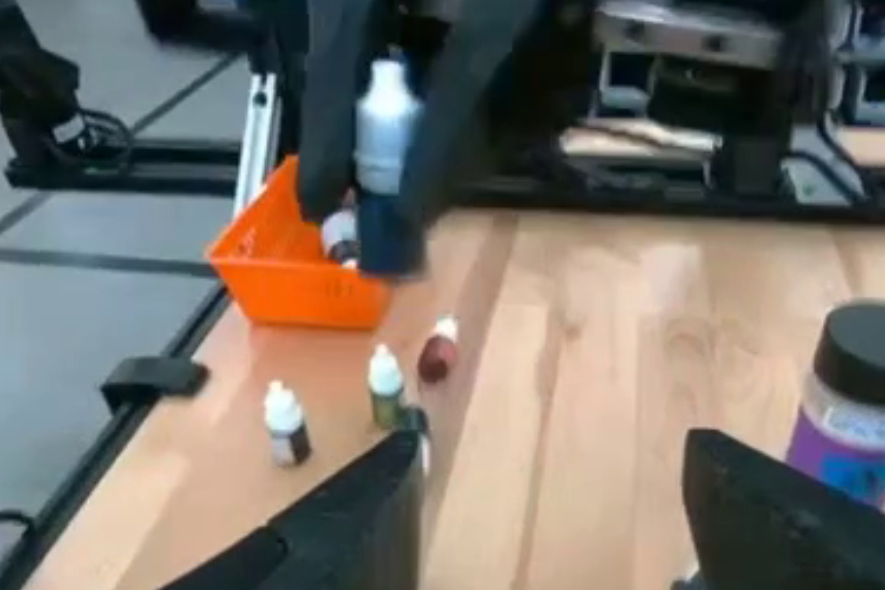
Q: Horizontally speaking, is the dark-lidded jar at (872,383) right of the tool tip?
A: Yes.
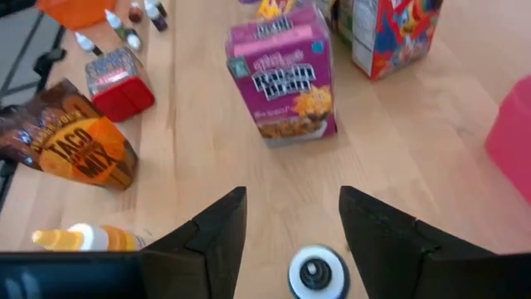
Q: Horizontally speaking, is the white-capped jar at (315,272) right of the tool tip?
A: Yes.
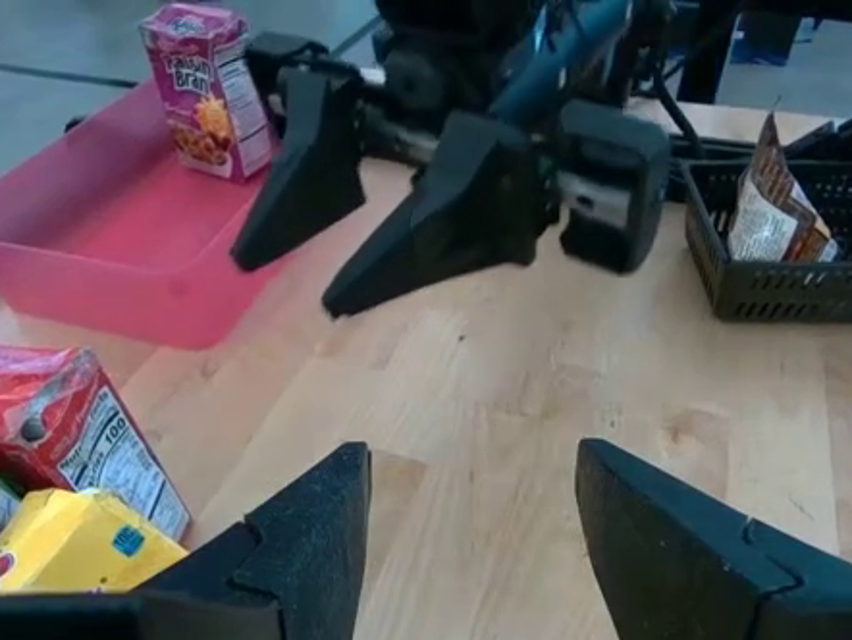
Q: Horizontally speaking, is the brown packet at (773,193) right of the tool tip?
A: Yes.
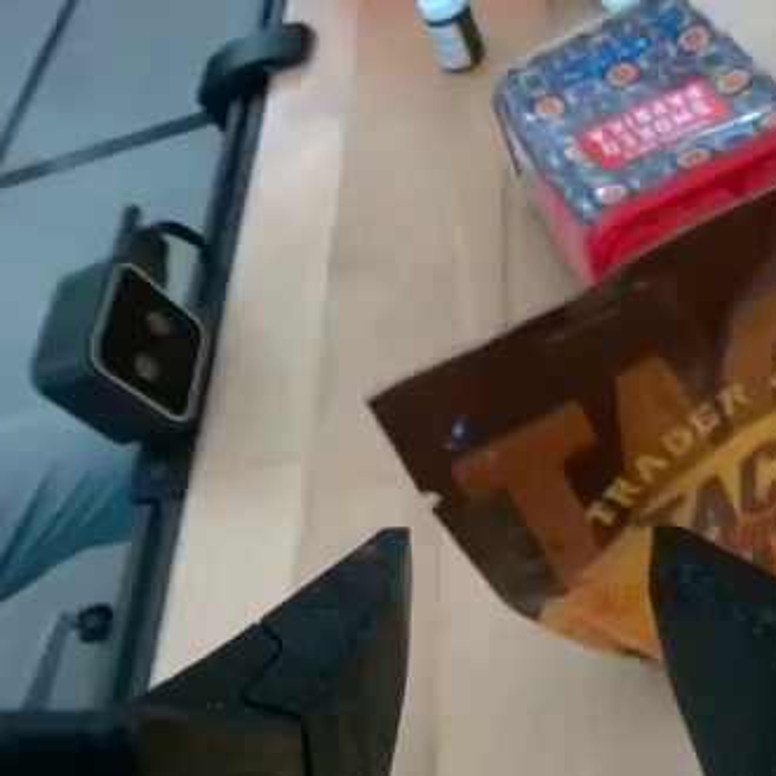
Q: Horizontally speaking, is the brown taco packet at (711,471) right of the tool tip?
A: Yes.
